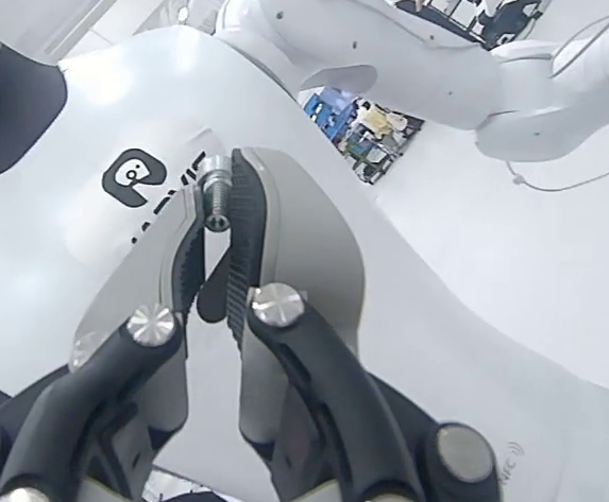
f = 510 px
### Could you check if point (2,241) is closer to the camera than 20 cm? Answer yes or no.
no

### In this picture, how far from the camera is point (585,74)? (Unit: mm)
roughly 488 mm

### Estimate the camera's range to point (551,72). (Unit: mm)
roughly 518 mm

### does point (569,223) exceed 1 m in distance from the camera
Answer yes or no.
yes

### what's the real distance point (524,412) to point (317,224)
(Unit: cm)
roughly 35.0 cm

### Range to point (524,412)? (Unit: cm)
roughly 40.2 cm

